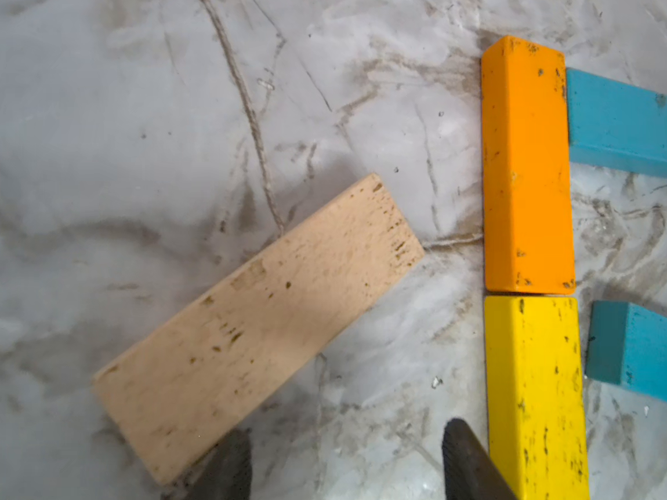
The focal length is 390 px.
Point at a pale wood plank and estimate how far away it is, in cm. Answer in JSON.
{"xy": [259, 328], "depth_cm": 10.1}
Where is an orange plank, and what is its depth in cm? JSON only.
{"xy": [528, 166], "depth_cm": 13.8}
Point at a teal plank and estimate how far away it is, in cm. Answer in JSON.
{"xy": [639, 124], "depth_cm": 16.0}
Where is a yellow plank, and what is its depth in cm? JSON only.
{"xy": [536, 408], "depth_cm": 12.6}
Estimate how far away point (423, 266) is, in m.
0.14
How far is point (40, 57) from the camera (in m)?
0.10
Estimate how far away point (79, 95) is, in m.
0.11
